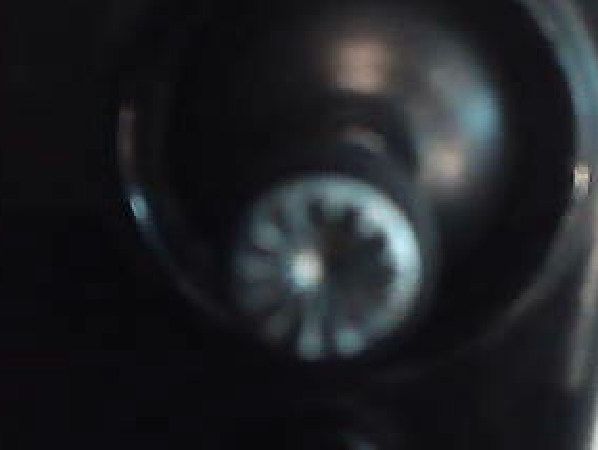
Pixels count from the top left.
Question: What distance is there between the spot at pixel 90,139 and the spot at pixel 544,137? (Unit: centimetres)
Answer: 3.0 cm.

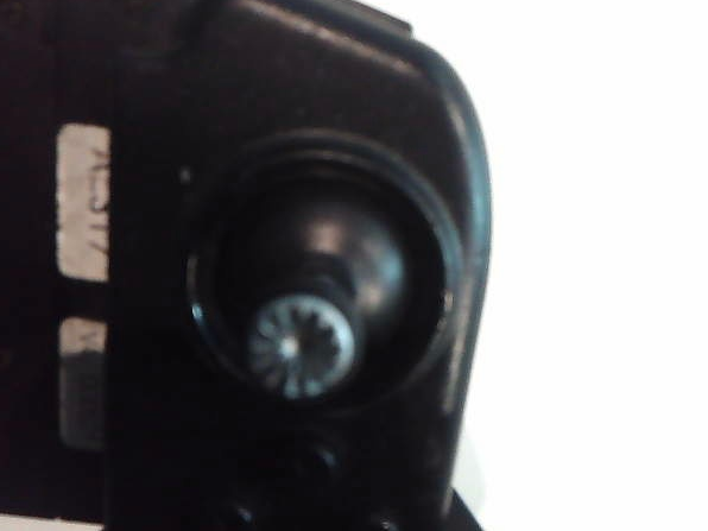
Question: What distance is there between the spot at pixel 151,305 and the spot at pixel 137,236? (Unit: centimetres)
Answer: 0.8 cm.

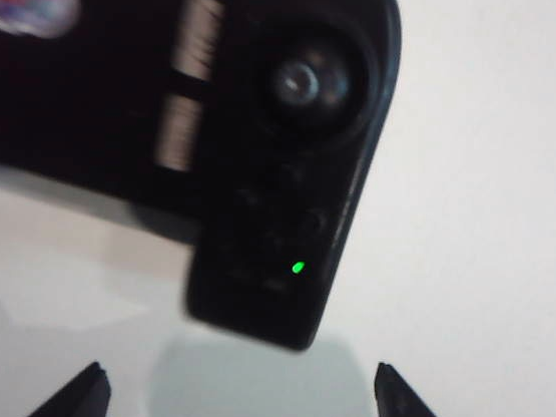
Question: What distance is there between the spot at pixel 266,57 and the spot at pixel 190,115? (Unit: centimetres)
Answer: 2.7 cm.

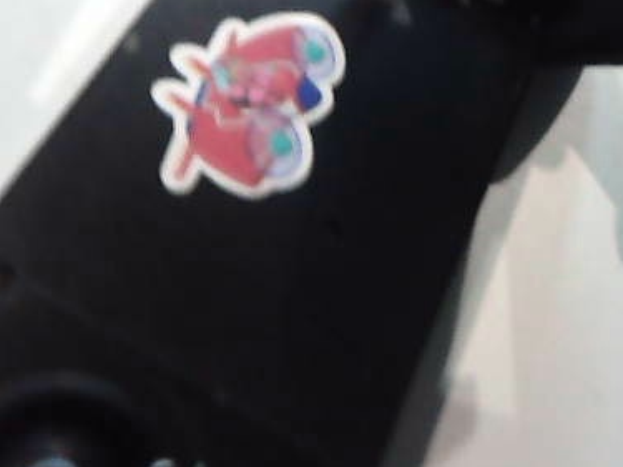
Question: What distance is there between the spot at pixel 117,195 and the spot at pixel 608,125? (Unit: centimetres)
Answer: 15.5 cm.

